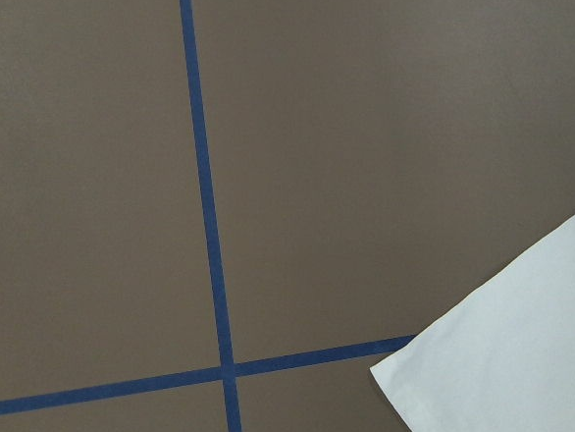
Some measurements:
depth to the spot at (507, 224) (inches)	15.0
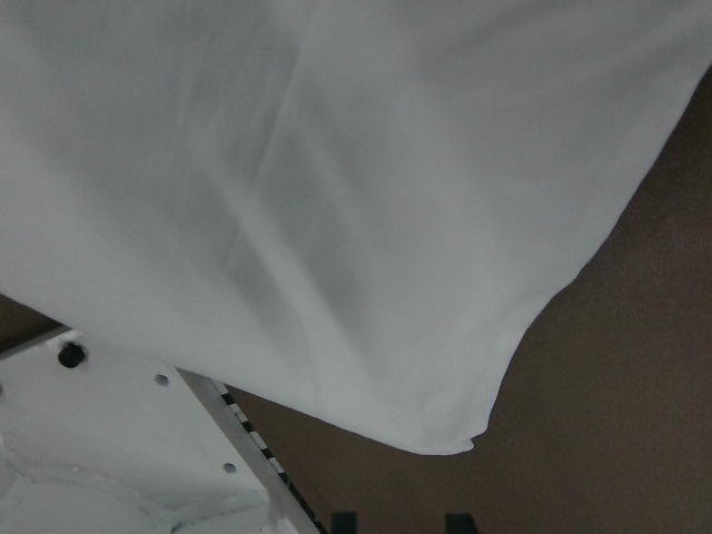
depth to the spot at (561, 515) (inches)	10.2
